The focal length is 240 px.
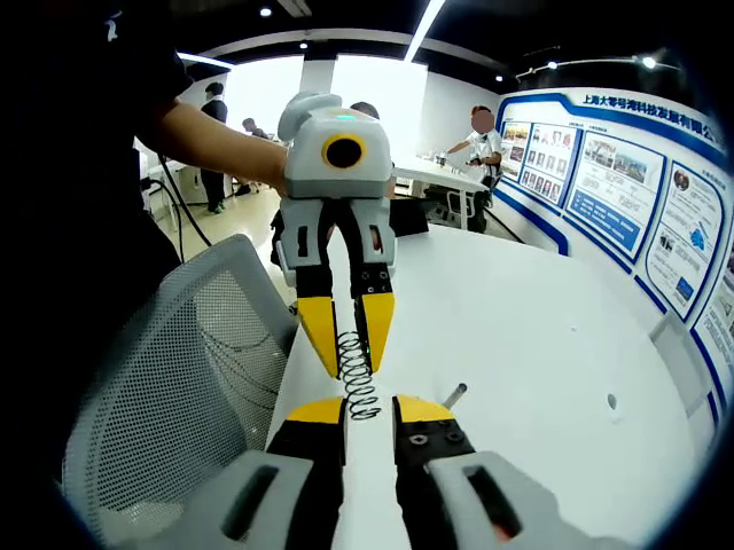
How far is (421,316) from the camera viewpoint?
0.409 meters

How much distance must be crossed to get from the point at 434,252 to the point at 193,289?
55.1 centimetres

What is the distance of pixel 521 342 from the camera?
1.241 feet

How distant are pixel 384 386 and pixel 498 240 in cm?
73.3

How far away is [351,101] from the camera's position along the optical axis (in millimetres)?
3465

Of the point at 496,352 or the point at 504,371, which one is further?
the point at 496,352

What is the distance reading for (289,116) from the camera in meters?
0.134

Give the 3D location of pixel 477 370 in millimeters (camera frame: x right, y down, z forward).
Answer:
(159, 130, 322)

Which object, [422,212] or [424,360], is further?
[422,212]

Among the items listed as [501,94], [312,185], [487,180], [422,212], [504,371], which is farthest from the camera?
[501,94]

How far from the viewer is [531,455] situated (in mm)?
202

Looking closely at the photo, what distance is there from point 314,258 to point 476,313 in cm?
37.9

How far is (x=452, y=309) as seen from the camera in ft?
1.424

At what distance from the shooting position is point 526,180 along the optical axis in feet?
9.150

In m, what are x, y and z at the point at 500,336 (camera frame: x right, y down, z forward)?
(0.235, 0.095, 0.388)

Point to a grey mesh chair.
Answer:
(196, 379)

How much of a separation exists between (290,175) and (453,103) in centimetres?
480.8

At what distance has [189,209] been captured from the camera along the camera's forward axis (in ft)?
9.073
